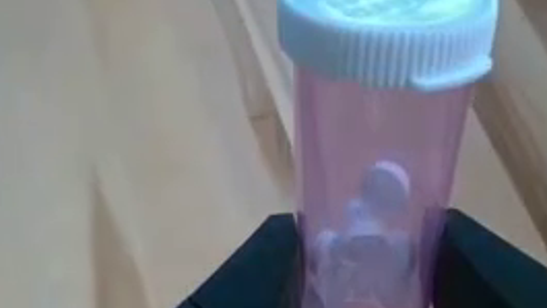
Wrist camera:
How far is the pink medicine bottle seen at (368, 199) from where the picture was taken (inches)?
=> 3.6
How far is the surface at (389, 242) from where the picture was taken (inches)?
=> 3.7
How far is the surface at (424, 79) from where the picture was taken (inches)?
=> 3.1
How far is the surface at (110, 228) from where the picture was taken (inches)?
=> 13.8
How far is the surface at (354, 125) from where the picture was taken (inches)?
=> 3.3
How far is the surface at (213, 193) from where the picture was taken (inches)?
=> 13.4
